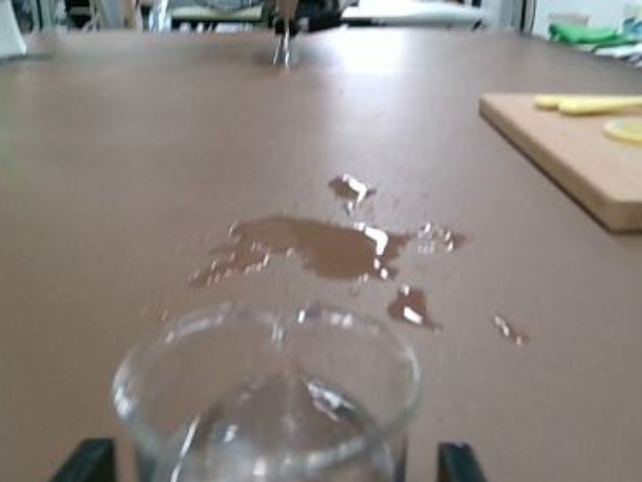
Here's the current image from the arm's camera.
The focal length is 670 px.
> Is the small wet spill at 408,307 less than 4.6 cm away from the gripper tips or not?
no
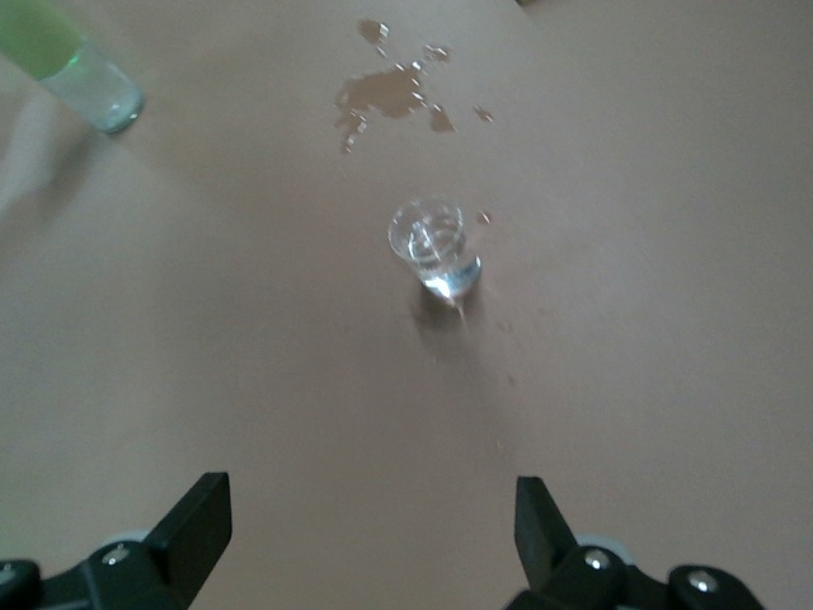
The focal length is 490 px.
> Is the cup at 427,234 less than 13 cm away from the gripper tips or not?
no
